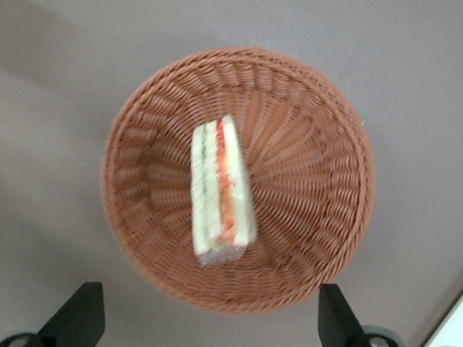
wrist cam: the sandwich seen at (218, 188) above or below the jaws' center line, how far
Tell me briefly. 0.5 cm up relative to the gripper axis.
pointing at the round reddish-brown wicker basket seen at (314, 149): required horizontal and vertical move
Answer in a sentence. 9.7 cm right and 3.5 cm up should do it.
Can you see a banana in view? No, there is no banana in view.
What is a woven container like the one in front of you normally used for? Holding or carrying items
Along the gripper's pointing direction, would the round reddish-brown wicker basket seen at (314, 149) lie beyond a 10 cm advance? yes
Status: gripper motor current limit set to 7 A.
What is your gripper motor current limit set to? My gripper motor current limit is set to 7 A.
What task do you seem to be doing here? Picking or placing a sandwich
